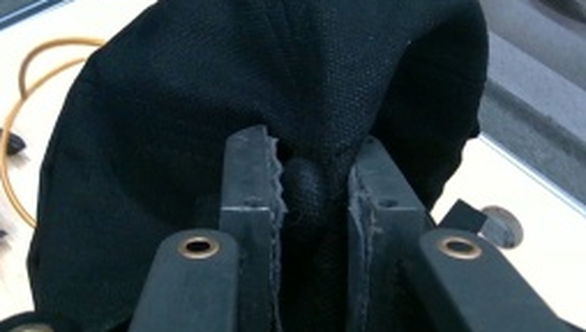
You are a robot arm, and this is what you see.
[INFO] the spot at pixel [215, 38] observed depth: 12cm
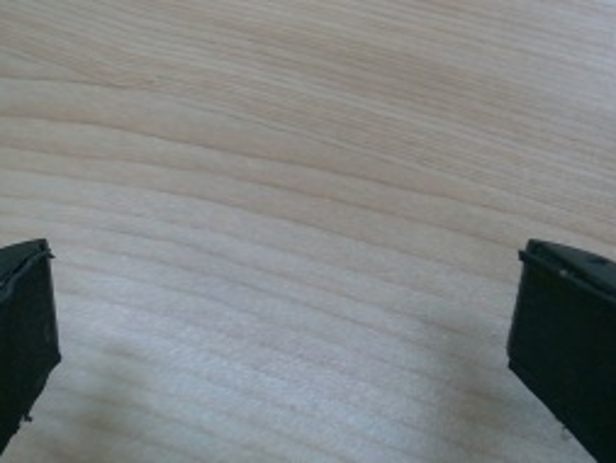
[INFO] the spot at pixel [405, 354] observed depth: 12cm
